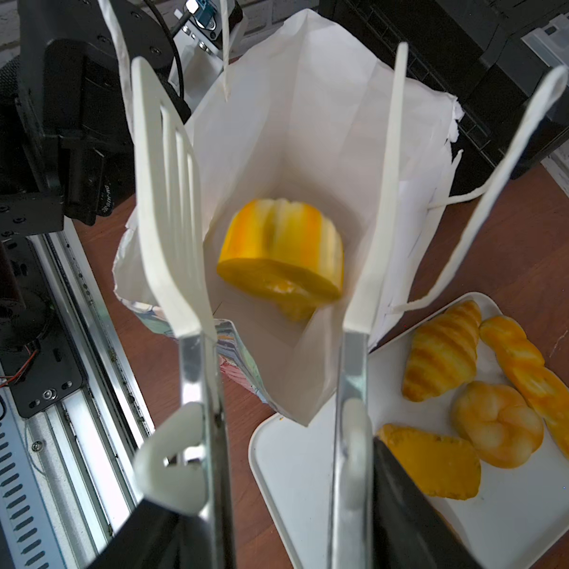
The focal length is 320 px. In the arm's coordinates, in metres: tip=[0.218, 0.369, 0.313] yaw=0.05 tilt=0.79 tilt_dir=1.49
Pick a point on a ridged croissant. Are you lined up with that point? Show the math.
Ridged croissant: at (440, 366)
Where the gripper would land if lowered straight down: (251, 409)
Error right in the picture ≈ 0.218 m
Error up in the picture ≈ 0.047 m
Picture right, in the arm's axes = (cos(yaw), sin(yaw)) = (cos(0.05), sin(0.05)) = (0.999, 0.050)
Picture up, in the arm's axes = (-sin(yaw), cos(yaw)) = (-0.050, 0.999)
Move = error right · picture right + error up · picture up = 0.218 · (0.999, 0.050) + 0.047 · (-0.050, 0.999) = (0.215, 0.058) m
Goal = tip + move = (0.218, 0.369) + (0.215, 0.058) = (0.433, 0.427) m
Distance to move = √(0.215² + 0.058²) = 0.223 m
Lined up (within 0.02 m)? 0.223 ≥ 0.02, so no
